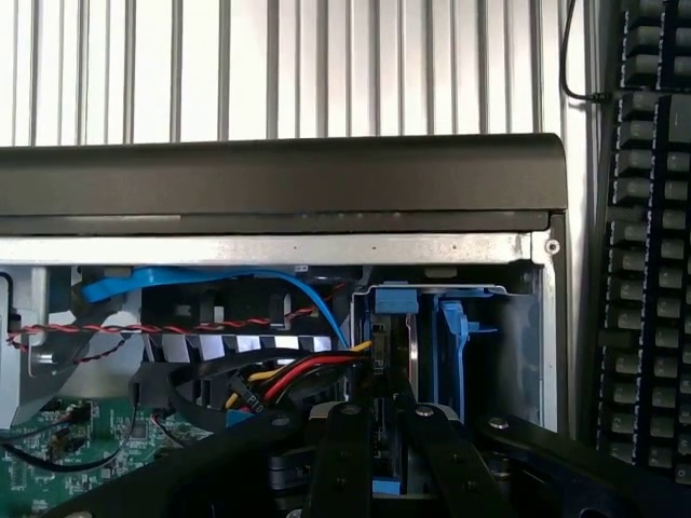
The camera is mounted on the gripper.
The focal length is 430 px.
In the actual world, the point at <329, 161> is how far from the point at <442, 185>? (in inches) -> Approx. 1.6 in
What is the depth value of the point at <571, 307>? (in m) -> Approx. 0.313 m
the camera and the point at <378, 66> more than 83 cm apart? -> No
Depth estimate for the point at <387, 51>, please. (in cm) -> Approx. 33.3 cm
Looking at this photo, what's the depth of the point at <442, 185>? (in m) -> Approx. 0.150 m
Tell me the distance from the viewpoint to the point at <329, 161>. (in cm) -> Approx. 15.4 cm
